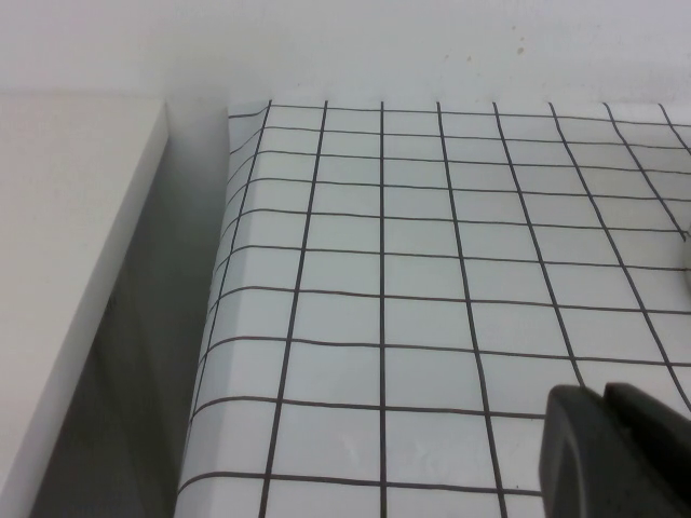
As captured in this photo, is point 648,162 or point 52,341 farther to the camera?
point 648,162

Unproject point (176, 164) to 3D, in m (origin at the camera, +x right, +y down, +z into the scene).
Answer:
(-0.150, -0.094, 0.594)

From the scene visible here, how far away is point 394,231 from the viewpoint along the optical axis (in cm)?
41.8

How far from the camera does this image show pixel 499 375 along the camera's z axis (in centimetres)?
32.7

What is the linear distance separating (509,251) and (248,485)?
219 mm

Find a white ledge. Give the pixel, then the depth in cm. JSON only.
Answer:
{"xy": [65, 269], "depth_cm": 37.6}

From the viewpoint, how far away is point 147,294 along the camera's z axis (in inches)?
26.85

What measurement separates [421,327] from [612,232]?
163 mm

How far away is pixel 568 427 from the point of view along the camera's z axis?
0.315ft

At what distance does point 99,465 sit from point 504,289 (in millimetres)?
438

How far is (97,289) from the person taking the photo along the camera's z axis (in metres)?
0.377

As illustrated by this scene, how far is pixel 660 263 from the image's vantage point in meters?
0.403

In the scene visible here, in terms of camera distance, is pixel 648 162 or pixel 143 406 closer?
pixel 648 162

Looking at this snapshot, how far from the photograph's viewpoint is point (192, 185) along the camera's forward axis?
1.990ft

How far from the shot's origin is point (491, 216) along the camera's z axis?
43.5 centimetres

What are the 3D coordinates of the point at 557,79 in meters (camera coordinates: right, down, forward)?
(0.184, -0.161, 0.560)

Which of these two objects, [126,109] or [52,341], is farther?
[126,109]

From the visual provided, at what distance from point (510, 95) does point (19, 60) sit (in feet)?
1.337
